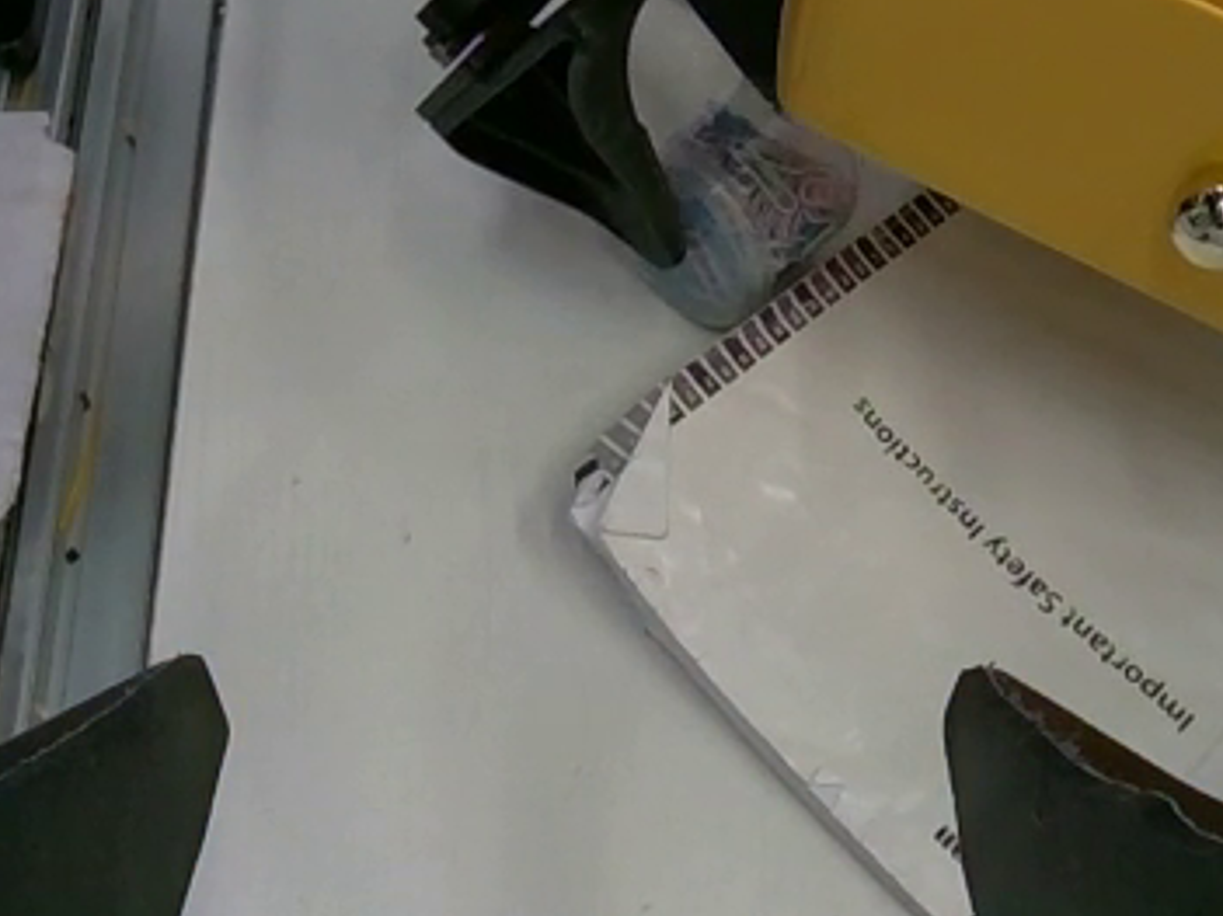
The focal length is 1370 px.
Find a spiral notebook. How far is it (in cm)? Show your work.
Pixel: (959, 458)
Endpoints: (791, 286), (1215, 748)
Span in the image = √((1215 − 791)² + (748 − 286)²) = 627 px
Actual span ≈ 18.3 cm
Distance from the camera = focal length × actual span / span in the image = 1370 × 18.3 / 627 = 40.0 cm
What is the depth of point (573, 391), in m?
0.423
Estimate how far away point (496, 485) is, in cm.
40.7
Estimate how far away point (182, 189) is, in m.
0.452
